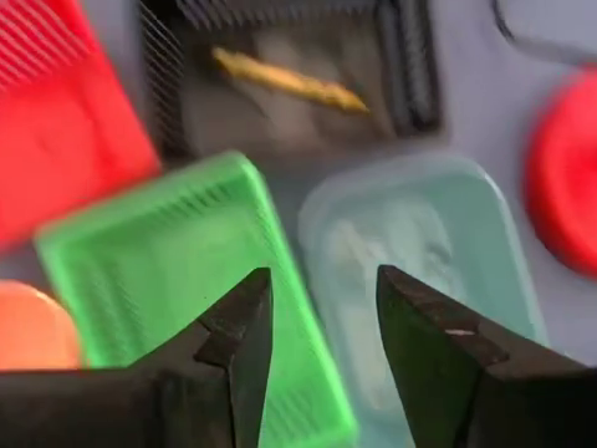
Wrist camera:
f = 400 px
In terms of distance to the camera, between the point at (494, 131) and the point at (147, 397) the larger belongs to the point at (494, 131).
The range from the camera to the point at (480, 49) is 0.268m.
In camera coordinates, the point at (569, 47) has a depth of 0.272m.
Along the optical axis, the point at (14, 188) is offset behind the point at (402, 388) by 0.158m.
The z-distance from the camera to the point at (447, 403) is 0.070m.
